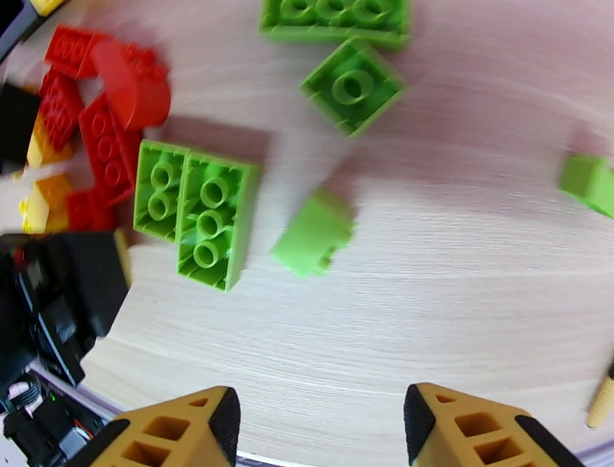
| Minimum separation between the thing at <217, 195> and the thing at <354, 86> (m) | 0.038 |
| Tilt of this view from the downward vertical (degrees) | 20 |
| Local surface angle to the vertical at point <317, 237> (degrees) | 89 |
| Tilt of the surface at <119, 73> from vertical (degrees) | 89 |
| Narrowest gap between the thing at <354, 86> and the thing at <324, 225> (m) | 0.027 |
